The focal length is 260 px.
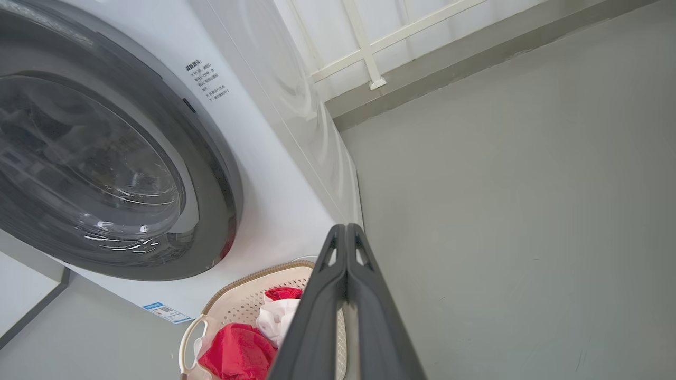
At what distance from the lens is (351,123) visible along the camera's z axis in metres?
1.18

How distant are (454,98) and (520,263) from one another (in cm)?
71.5

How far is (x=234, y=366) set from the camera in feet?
1.43

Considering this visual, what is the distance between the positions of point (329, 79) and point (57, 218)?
1076mm

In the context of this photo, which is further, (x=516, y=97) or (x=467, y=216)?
(x=516, y=97)

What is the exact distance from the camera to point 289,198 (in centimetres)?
45.4

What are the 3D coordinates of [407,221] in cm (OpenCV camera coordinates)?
(18.1, 7.9, 66.7)

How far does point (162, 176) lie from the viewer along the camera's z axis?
1.528 feet

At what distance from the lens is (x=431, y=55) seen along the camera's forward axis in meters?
1.19

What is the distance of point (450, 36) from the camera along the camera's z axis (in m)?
1.18

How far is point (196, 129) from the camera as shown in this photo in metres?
0.32

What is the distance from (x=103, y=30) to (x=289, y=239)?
406mm

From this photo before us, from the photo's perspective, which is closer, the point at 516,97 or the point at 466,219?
the point at 466,219

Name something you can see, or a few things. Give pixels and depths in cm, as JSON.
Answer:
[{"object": "white railing", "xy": [369, 47], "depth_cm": 108.8}]

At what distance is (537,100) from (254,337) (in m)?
0.99

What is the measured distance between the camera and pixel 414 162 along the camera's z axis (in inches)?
32.49

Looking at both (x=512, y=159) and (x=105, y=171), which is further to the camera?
(x=512, y=159)

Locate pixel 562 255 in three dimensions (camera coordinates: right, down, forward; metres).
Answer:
(0.400, 0.113, 0.447)
